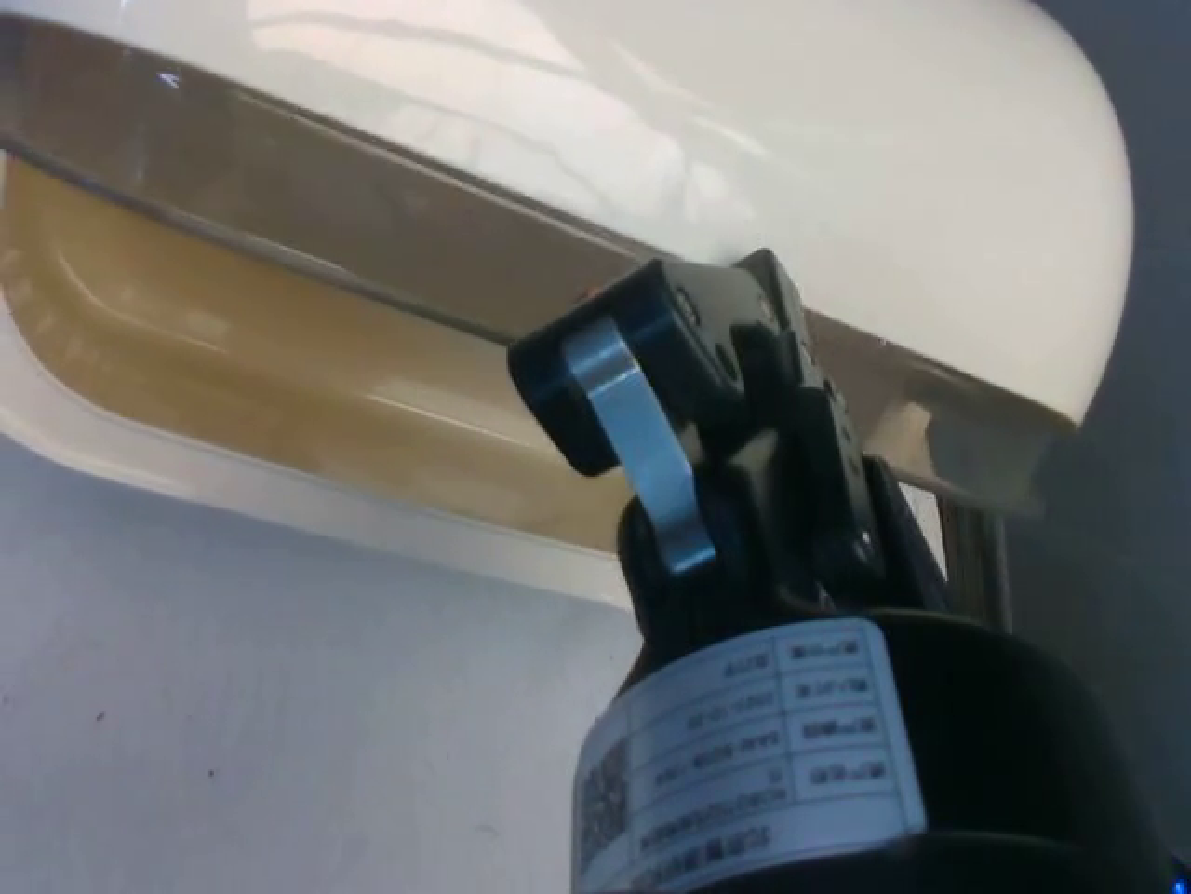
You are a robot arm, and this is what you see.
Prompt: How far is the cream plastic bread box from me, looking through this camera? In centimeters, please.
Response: roughly 27.3 centimeters

